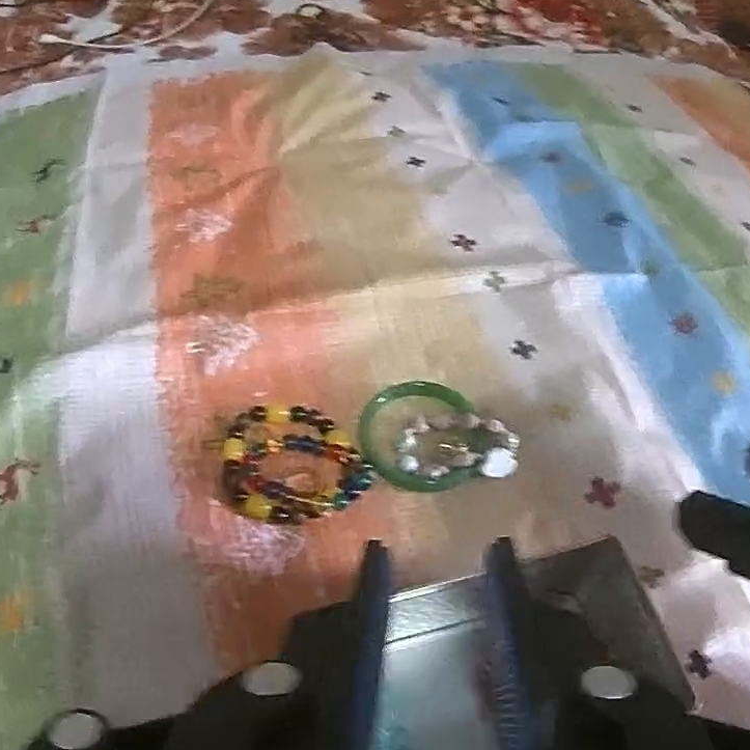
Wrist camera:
Please report the distance between the lens and the striped cloth.
40 cm
What distance is there between the striped cloth located at [115, 304] and the tin located at [618, 584]?
36 cm
Jaw opening for the beads?
8 cm
depth of the tin
28 cm
Quick one: depth of the beads?
35 cm
